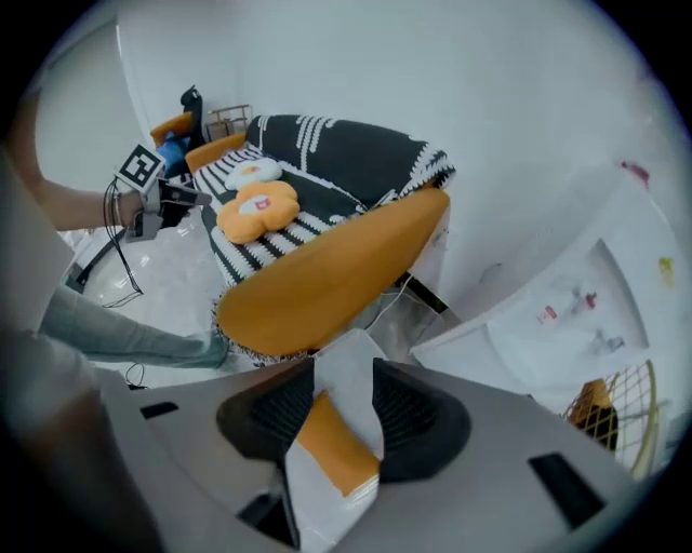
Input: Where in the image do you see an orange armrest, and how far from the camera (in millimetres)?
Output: (335, 271), 256 mm
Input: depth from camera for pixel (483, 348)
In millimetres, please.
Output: 328 mm
